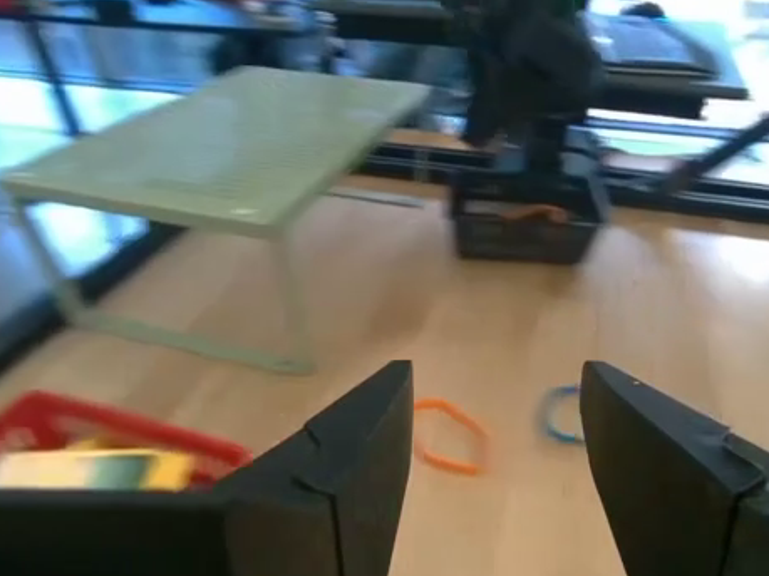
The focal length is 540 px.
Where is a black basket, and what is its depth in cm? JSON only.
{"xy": [498, 238], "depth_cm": 52.0}
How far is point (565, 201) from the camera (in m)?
0.591
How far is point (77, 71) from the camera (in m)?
3.601
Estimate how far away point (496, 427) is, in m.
0.374
